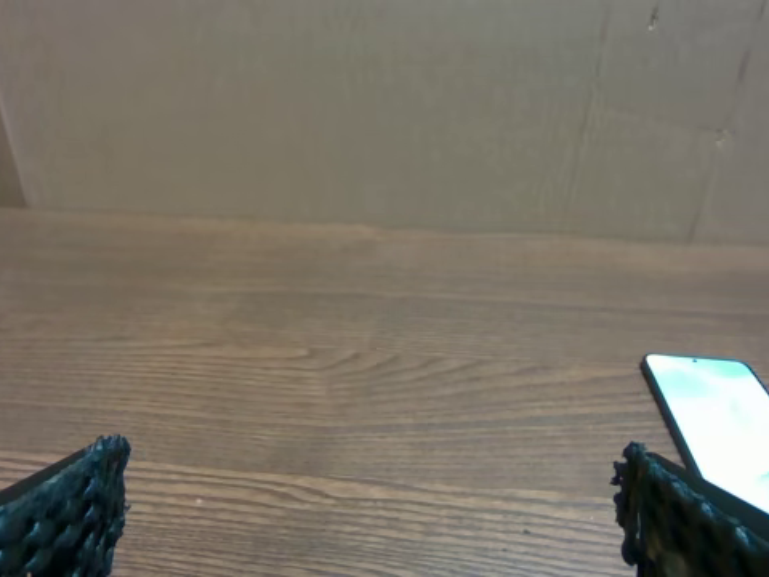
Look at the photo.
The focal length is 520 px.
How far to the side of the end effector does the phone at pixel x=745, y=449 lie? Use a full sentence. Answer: Measured sideways from the fingers, the position of the phone at pixel x=745, y=449 is 0.222 metres right.
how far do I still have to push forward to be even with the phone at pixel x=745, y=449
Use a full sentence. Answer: Looking down the gripper's axis, the fingertips are behind the phone at pixel x=745, y=449 by 0.167 metres.
